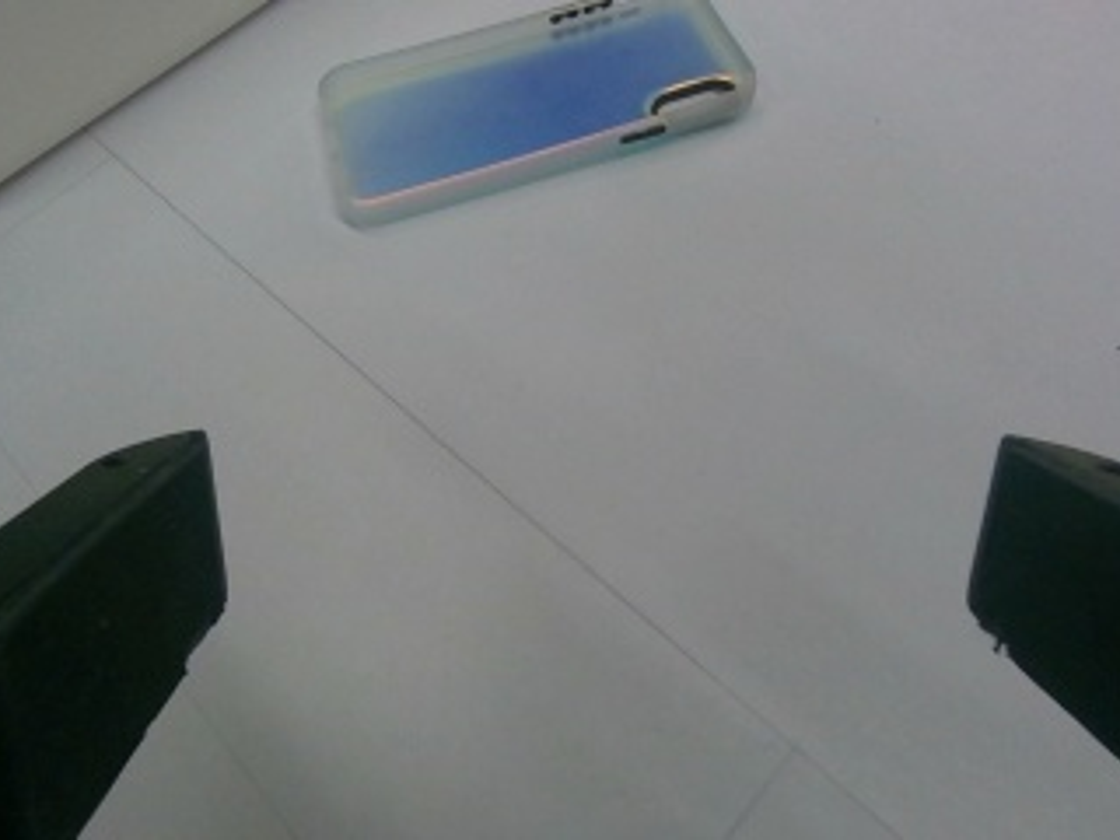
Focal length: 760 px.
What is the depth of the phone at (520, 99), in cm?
27.7
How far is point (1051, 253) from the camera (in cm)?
21.8
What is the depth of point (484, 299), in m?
0.237
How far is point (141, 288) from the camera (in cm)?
25.7
